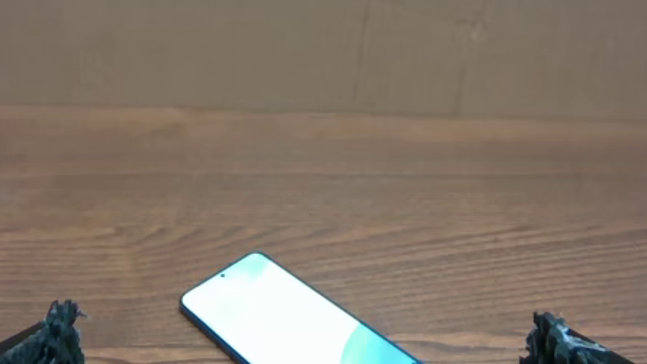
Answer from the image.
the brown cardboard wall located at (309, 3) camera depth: 56.7 cm
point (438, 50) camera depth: 61.6 cm
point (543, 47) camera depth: 63.3 cm
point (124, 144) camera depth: 51.1 cm
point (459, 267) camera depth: 38.3 cm
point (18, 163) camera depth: 45.6 cm
